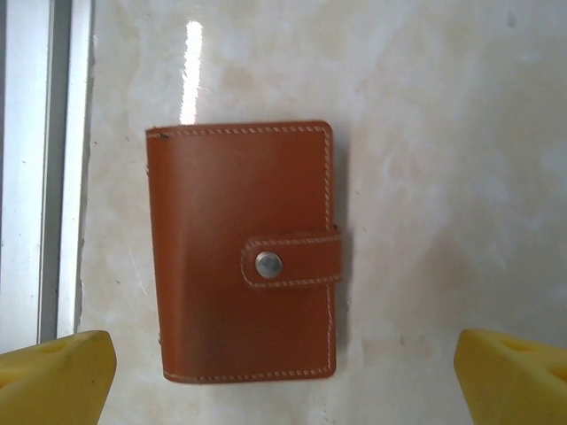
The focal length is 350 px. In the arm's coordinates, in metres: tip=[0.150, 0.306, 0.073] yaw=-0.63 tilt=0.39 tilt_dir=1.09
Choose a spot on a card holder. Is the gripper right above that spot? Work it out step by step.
Card holder: at (244, 252)
Going straight down, the gripper lands at: (291, 300)
Error right in the picture ~ -0.016 m
Error up in the picture ~ 0.019 m
Picture right, in the arm's axes = (cos(yaw), sin(yaw)) = (cos(-0.63), sin(-0.63)) = (0.808, -0.589)
Picture up, in the arm's axes = (-sin(yaw), cos(yaw)) = (0.589, 0.808)
Move = error right * picture right + error up * picture up = -0.016 * (0.808, -0.589) + 0.019 * (0.589, 0.808) = (-0.002, 0.025) m
New position = tip + move = (0.150, 0.306) + (-0.002, 0.025) = (0.148, 0.331) m
Length of the move = sqrt((-0.002)**2 + 0.025**2) = 0.025 m
Lined up (within 0.02 m)? 0.025 >= 0.02, so no
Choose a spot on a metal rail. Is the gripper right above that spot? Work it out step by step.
Metal rail: at (53, 177)
Going straight down, the gripper lands at: (291, 300)
Error right in the picture ~ -0.108 m
Error up in the picture ~ 0.049 m
Picture right, in the arm's axes = (cos(yaw), sin(yaw)) = (cos(-0.63), sin(-0.63)) = (0.808, -0.589)
Picture up, in the arm's axes = (-sin(yaw), cos(yaw)) = (0.589, 0.808)
Move = error right * picture right + error up * picture up = -0.108 * (0.808, -0.589) + 0.049 * (0.589, 0.808) = (-0.058, 0.103) m
New position = tip + move = (0.150, 0.306) + (-0.058, 0.103) = (0.092, 0.409) m
Length of the move = sqrt((-0.058)**2 + 0.103**2) = 0.118 m
Lined up (within 0.02 m)? 0.118 >= 0.02, so no
